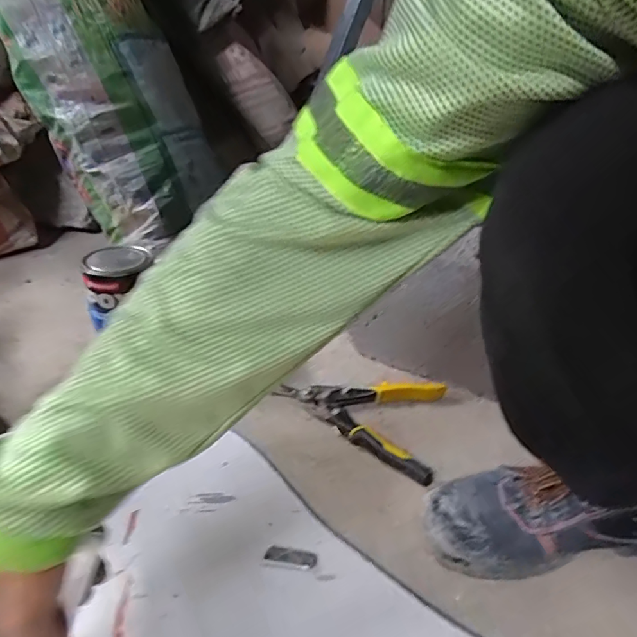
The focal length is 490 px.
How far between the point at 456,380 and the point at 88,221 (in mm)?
846

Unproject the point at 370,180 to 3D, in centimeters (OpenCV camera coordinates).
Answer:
(2.8, -7.5, 26.9)

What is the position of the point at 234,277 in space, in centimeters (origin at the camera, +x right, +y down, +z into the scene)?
(-4.9, -2.4, 28.4)

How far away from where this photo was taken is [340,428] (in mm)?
621

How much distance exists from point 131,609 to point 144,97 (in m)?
0.80

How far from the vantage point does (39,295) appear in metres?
0.89

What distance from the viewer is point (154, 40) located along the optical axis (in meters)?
0.91

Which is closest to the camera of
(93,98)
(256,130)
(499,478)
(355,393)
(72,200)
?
(499,478)

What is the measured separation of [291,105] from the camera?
4.173 ft

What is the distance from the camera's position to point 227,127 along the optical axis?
1.13 metres

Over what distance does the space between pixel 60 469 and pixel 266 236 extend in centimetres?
16.8

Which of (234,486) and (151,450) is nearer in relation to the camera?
(151,450)

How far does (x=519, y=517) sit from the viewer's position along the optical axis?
467 millimetres

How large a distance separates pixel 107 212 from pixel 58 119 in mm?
177

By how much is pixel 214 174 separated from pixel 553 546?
0.78 meters

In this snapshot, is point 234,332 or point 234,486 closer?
point 234,332

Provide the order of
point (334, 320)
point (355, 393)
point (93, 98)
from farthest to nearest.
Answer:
1. point (93, 98)
2. point (355, 393)
3. point (334, 320)

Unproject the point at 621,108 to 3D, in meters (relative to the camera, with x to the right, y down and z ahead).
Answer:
(0.140, -0.097, 0.227)

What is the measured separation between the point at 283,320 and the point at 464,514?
298mm

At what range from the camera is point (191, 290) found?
28.0 centimetres

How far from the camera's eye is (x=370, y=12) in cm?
130.8

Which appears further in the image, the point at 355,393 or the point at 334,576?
the point at 355,393

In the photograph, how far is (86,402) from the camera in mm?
263
